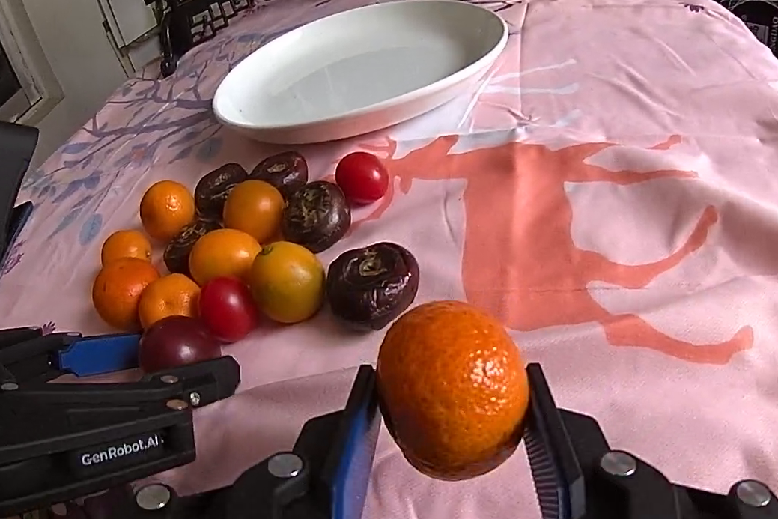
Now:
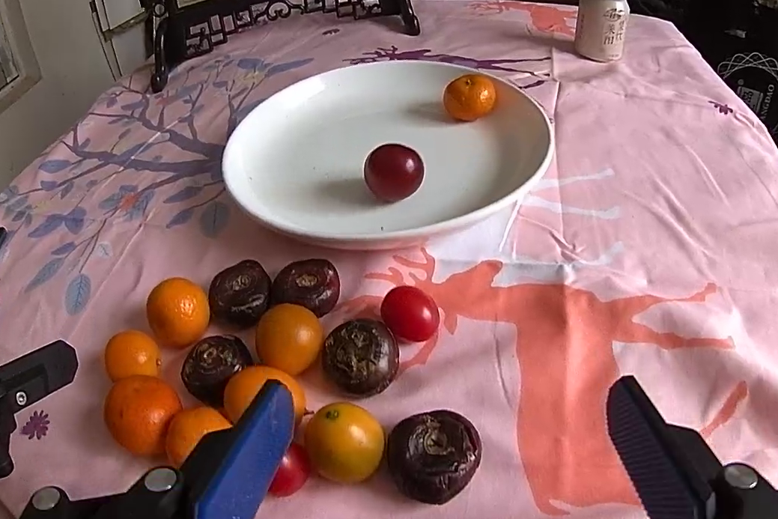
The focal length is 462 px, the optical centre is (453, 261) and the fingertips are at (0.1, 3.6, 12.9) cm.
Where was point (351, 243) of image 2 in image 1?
[311, 127]
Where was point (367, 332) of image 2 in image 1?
[317, 188]
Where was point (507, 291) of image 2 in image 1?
[461, 156]
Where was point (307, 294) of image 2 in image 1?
[275, 177]
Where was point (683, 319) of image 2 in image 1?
[639, 157]
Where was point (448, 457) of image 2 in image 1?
[379, 276]
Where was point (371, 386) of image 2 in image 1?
[322, 235]
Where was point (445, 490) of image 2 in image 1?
[376, 307]
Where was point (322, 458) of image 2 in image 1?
[263, 294]
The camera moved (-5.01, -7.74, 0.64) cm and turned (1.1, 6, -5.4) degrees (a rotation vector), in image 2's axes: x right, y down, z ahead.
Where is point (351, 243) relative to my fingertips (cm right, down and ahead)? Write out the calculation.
In image 1: (311, 127)
Lens distortion: too large to triangulate
Depth by eye ≈ 25.8 cm
Right of the camera = (x − centre x) × depth ÷ focal length = (351 − 453) × 25.8 ÷ 462 = -5.7 cm
Down from the camera = (y − centre y) × depth ÷ focal length = (243 − 261) × 25.8 ÷ 462 = -1.0 cm
From the fingertips = (right, down, depth) − fingertips = (-5.7, -1.0, 25.8) − (0.1, 3.6, 12.9) = (-5.8, -4.6, 12.9) cm
Would the fingertips close on that exact spot? no
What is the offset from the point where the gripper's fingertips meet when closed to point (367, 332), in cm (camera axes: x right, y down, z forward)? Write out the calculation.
In image 1: (317, 188)
Lens distortion: small
With the camera's turn undone = (317, 188) rotated by (-1.1, -6, 5.4) degrees = (271, 179)
Parallax in y = 179 − 332 = -153 px
Pixels from centre = 179 − 261 = -82 px
Depth = (focal length × move down − pixels from centre × move ahead) ÷ parallax = (462 × (-7.74) − (-82) × 0.64) ÷ (-153) = (-3575.88 − (-52.48)) ÷ (-153) = -3523.4 ÷ (-153) = 23.0 cm
Right of the camera = (x − centre x) × depth ÷ focal length = (367 − 453) × 23.0 ÷ 462 = -4.3 cm
Down from the camera = (y − centre y) × depth ÷ focal length = (332 − 261) × 23.0 ÷ 462 = 3.5 cm
From the fingertips = (right, down, depth) − fingertips = (-4.3, 3.5, 23.0) − (0.1, 3.6, 12.9) = (-4.4, -0.1, 10.1) cm
Would the fingertips close on that exact spot? no
